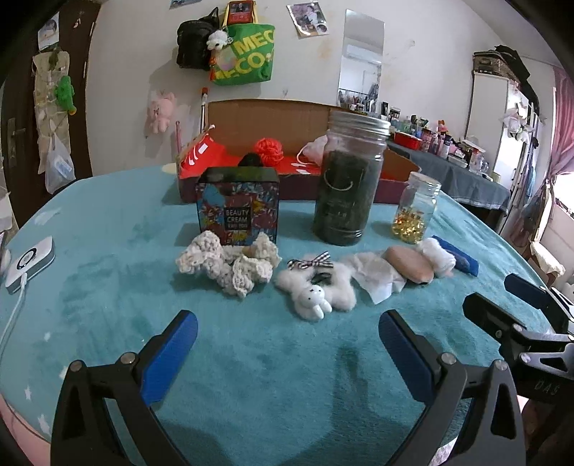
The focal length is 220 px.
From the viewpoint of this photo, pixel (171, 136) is 110.5 cm away.
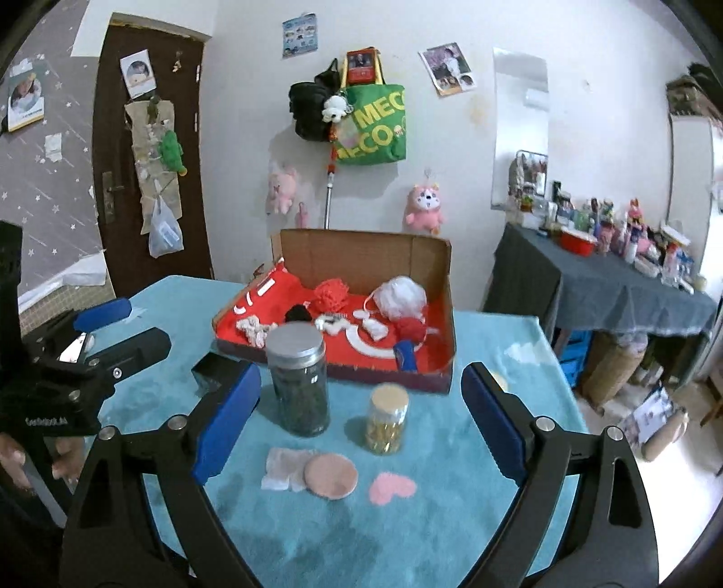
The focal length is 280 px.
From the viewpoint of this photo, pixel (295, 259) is 59.3 cm away.
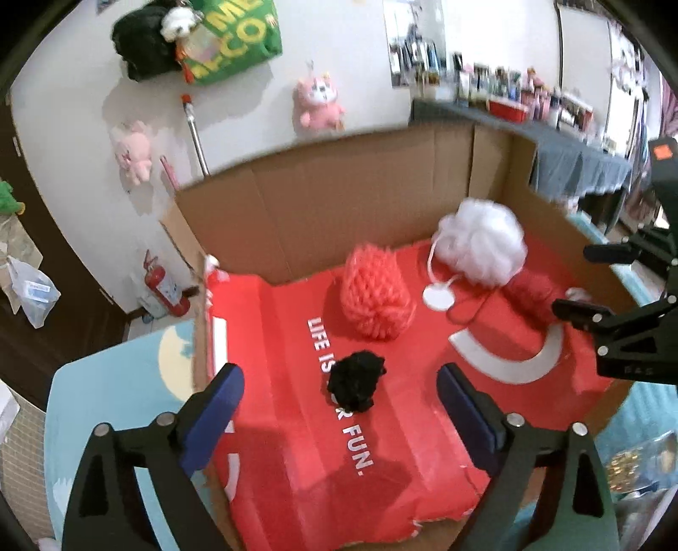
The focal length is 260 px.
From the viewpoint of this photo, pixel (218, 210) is 18.9 cm away.
